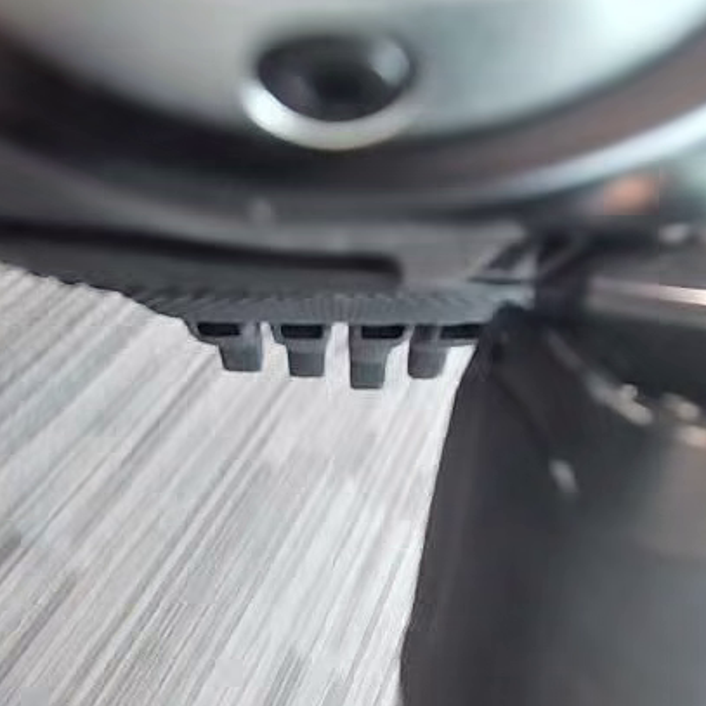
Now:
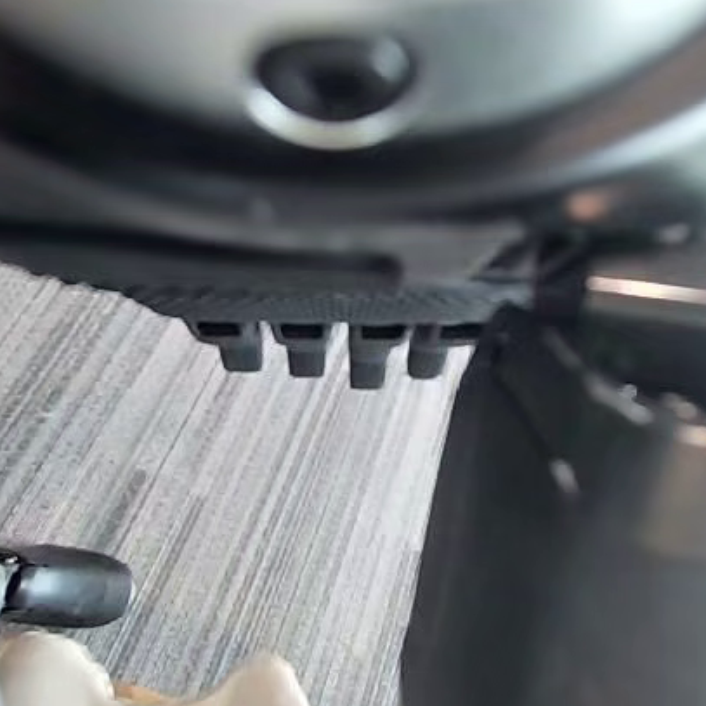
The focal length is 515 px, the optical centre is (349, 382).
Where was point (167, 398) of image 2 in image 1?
[67, 458]
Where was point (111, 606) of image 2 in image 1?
out of view
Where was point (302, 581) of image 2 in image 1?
[171, 676]
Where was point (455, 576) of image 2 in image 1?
on the gripper
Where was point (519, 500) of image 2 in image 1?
on the gripper
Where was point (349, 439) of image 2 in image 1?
[252, 526]
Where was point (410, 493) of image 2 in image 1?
[305, 591]
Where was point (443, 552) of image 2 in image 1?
on the gripper
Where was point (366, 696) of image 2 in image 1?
out of view
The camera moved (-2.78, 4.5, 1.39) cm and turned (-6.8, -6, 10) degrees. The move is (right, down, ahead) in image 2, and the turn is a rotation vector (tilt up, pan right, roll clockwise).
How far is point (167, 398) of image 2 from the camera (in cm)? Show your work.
In image 1: (67, 458)
Lens distortion: small
Corrected for the turn = (67, 458) rotated by (6.8, 6, -10) degrees = (148, 435)
Disparity in y = 435 − 398 = 37 px
Pixels from centre = 435 − 382 = 53 px
Depth = (focal length × move down − pixels from centre × move ahead) ÷ disparity = (515 × 4.5 − 53 × 1.39) ÷ 37 = (2317.5 − 73.67) ÷ 37 = 2243.83 ÷ 37 = 60.6 cm
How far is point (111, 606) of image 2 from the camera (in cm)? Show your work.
In image 1: out of view, so can't triangulate
Depth by eye ≈ 49.4 cm
